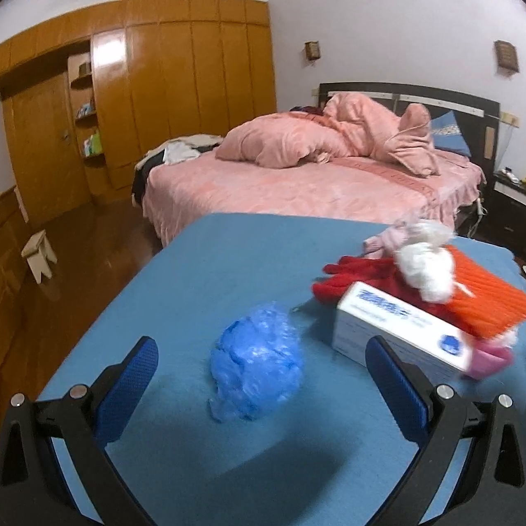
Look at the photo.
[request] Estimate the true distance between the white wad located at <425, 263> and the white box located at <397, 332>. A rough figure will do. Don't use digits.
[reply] five centimetres
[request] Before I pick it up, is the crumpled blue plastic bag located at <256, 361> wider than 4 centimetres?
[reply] yes
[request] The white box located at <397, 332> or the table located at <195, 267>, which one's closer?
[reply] the white box
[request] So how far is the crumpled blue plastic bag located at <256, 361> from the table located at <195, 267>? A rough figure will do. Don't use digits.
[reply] nineteen centimetres
